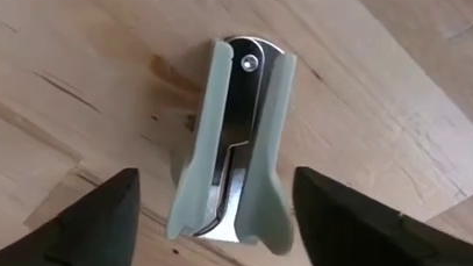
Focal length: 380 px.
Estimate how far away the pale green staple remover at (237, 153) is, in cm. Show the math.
Physical span ≈ 5.4 cm
Endpoints: (229, 242), (248, 36)
Span in pixels = √((248 − 229)² + (242 − 36)²) = 207 px
Distance = focal length × physical span ÷ span in pixels = 380 × 5.4 ÷ 207 = 9.9 cm
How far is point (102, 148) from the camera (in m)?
0.123
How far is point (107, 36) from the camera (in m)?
0.103
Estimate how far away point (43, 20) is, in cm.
10.2
